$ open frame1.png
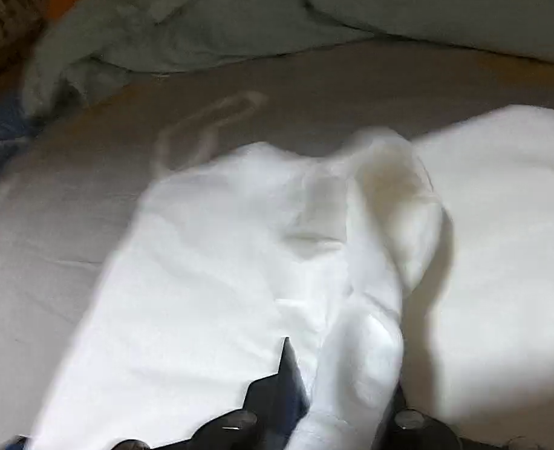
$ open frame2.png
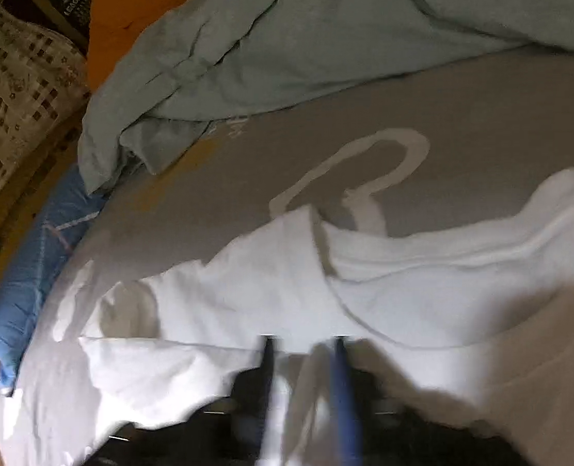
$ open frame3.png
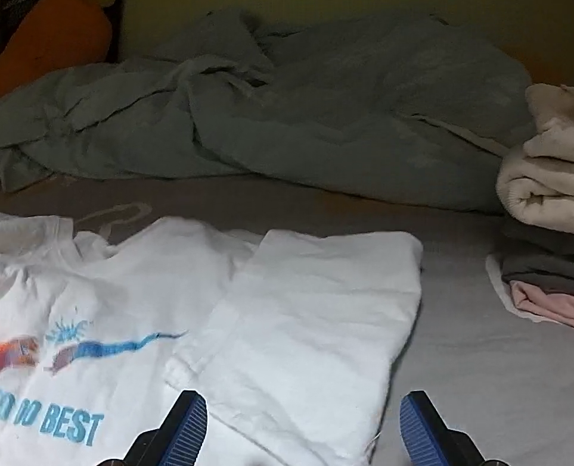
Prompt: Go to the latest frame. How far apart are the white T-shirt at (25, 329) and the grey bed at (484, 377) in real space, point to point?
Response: Just about 13.3 inches.

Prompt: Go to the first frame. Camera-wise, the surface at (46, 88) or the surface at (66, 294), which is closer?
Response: Looks like the surface at (66, 294).

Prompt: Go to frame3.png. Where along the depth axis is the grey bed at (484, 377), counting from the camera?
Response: It's about 7.7 inches away.

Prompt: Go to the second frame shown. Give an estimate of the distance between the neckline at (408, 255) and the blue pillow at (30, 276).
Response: That's roughly 25.0 inches.

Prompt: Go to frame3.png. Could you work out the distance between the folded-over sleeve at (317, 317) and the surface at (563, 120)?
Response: Roughly 9.7 inches in a straight line.

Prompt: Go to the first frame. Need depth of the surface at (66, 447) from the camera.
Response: 5.9 inches or so.

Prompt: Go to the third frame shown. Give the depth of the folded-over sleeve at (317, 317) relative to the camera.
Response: I'd say 9.1 inches.

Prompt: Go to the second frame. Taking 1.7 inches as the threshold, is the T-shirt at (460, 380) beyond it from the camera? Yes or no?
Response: yes

